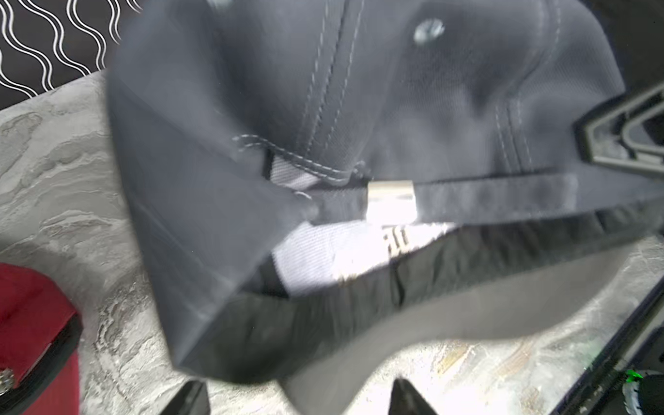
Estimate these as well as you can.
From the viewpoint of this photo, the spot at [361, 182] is 14.7 cm away.
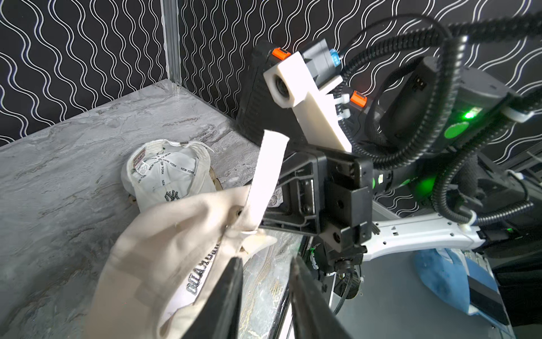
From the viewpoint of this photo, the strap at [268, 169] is 12.2 cm away.
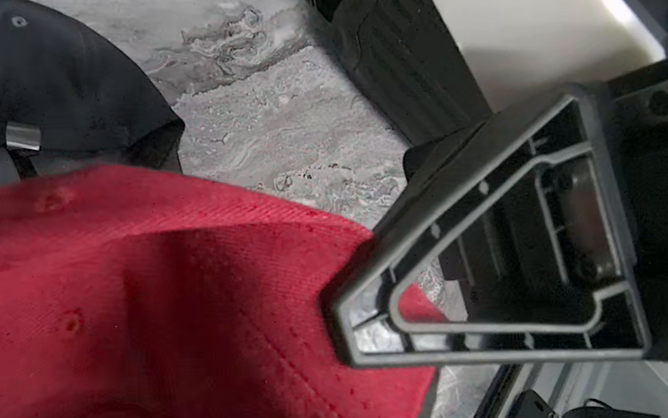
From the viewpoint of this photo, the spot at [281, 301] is 12.5 cm away.
